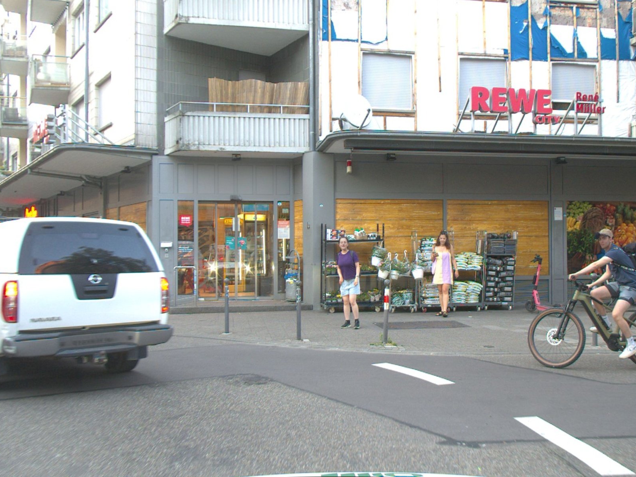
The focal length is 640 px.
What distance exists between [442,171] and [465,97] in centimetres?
188

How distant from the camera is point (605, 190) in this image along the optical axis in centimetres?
1577

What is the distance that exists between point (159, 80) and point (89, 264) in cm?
975

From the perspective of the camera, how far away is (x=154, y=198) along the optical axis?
50.0 feet

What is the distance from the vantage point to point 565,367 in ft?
25.6

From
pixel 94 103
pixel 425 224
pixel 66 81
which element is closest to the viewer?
pixel 425 224

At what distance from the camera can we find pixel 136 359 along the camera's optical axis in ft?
24.3

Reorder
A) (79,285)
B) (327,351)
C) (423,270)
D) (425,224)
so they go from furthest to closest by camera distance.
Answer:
(425,224) → (423,270) → (327,351) → (79,285)

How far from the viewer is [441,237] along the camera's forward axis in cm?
1347

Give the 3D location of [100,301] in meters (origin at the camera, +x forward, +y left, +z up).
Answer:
(6.55, 2.19, -0.61)

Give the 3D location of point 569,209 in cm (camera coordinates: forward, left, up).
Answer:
(1562, -619, 68)

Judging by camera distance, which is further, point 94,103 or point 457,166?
point 94,103

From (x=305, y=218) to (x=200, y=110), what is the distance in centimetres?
374

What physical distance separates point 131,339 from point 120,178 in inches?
462

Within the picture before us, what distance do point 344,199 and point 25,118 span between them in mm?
20780

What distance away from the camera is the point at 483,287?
1428 centimetres

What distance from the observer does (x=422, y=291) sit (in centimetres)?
1431

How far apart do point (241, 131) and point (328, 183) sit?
2.30 m

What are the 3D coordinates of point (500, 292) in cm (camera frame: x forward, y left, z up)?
(1448, -415, -118)

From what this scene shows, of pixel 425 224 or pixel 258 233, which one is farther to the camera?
pixel 258 233

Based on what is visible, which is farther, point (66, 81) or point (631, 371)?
point (66, 81)

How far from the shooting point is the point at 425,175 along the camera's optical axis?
49.6ft

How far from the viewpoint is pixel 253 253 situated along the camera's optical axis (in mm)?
18638
